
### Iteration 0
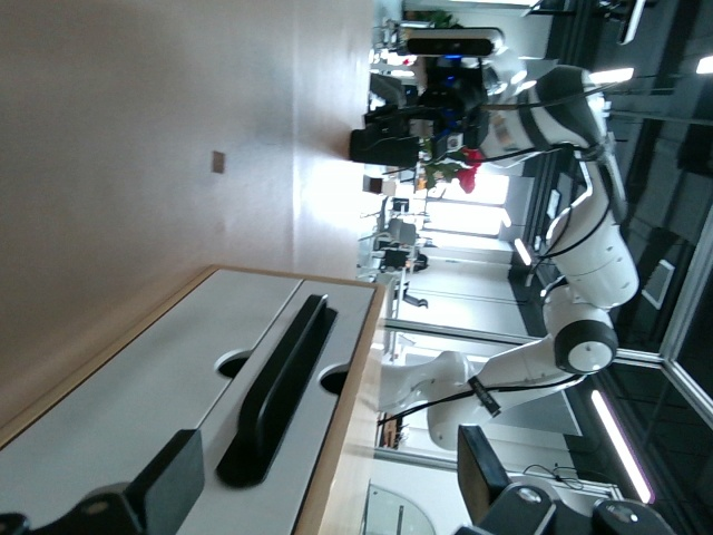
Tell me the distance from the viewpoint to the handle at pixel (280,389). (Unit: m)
0.298 meters.
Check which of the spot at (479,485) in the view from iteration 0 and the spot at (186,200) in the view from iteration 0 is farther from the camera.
The spot at (186,200) in the view from iteration 0.

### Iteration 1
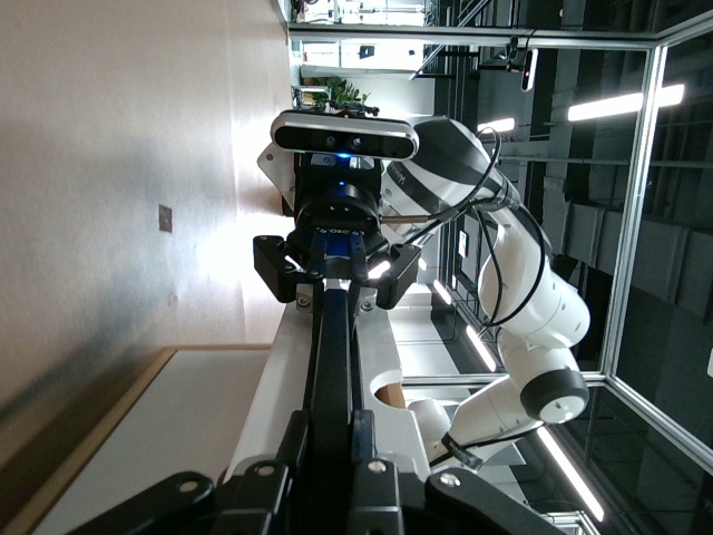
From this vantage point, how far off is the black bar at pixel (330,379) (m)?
0.166 meters.

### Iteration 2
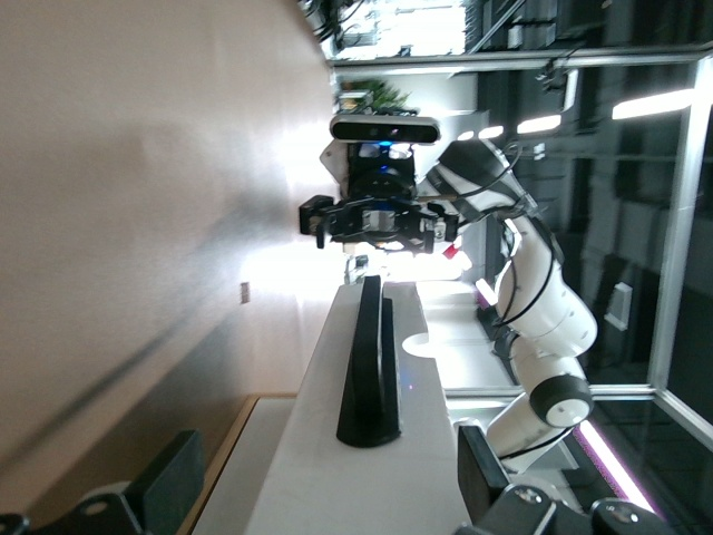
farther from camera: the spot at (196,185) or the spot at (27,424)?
The spot at (196,185).
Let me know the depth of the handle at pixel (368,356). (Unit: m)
0.241 meters.
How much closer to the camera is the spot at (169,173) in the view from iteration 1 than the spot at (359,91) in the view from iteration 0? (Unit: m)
0.886 meters.
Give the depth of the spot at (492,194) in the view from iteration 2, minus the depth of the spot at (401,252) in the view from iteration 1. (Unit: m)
0.247 meters.
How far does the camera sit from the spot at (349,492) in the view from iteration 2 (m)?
0.176 meters.
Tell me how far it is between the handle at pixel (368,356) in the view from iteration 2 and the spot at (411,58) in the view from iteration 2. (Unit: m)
1.297 meters.
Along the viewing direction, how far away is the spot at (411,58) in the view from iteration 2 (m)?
1.320 meters.
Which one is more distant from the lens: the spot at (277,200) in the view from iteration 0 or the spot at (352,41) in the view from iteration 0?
The spot at (352,41) in the view from iteration 0.
